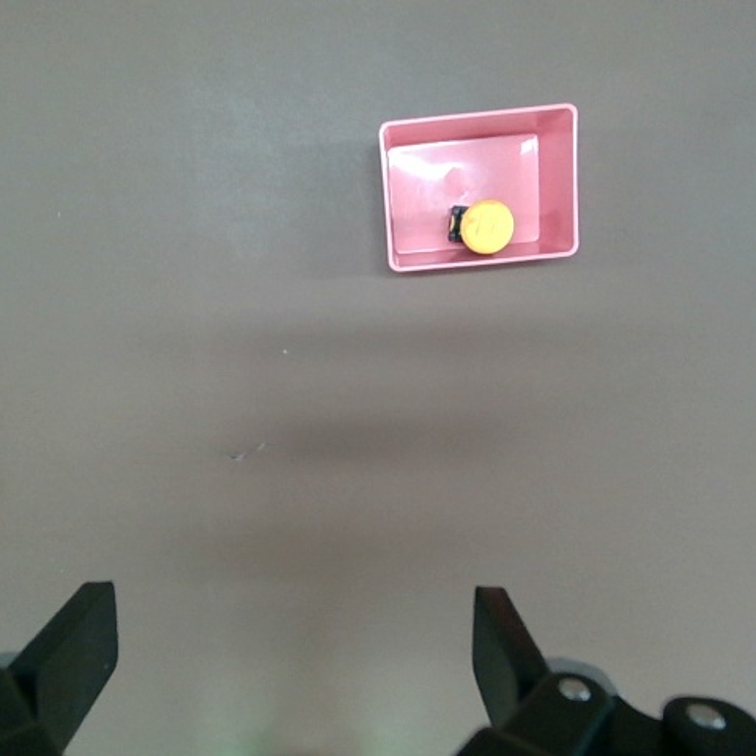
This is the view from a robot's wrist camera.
forward end effector travel left to the yellow button at (489, 224) - 299 millimeters
the yellow button at (489, 224) horizontal side vs hand - Right
up/down move to align with the yellow button at (489, 224) (tool frame) - Up 140 millimeters
